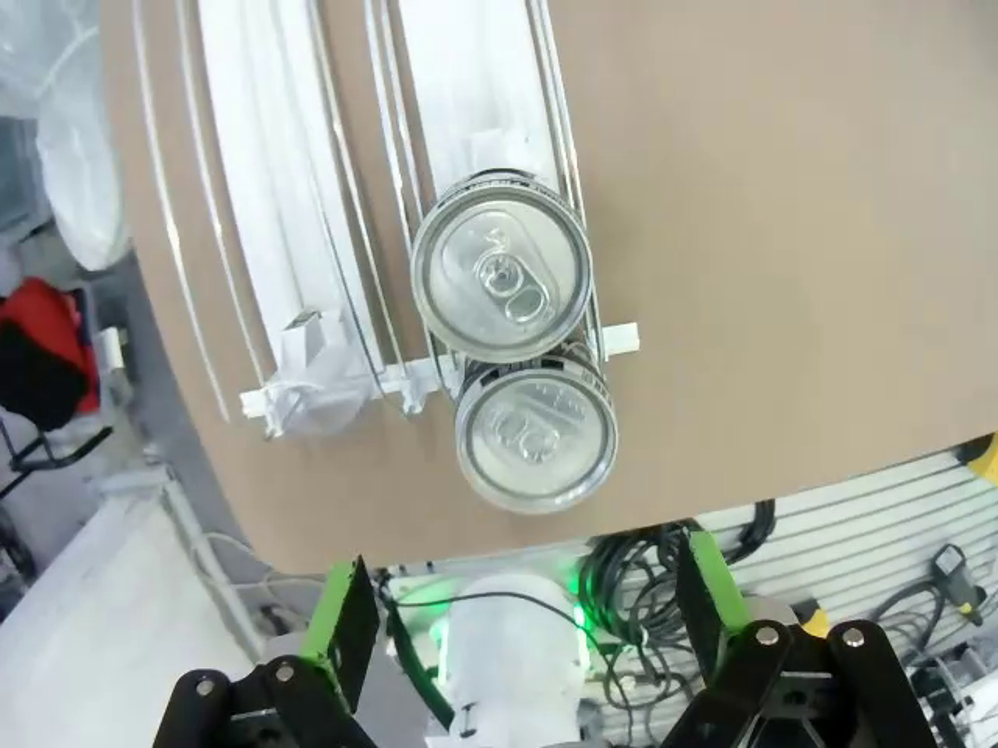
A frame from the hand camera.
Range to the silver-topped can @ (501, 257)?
16.3 centimetres
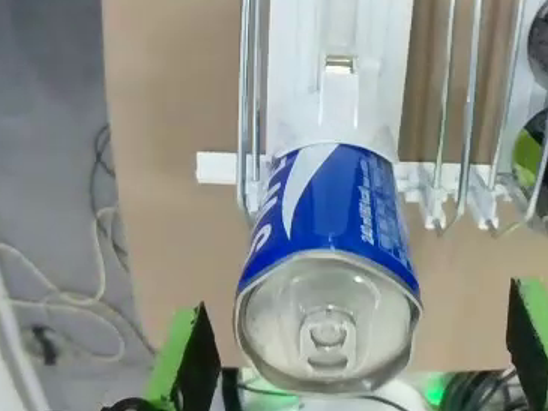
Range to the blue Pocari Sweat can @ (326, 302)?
13.7 centimetres
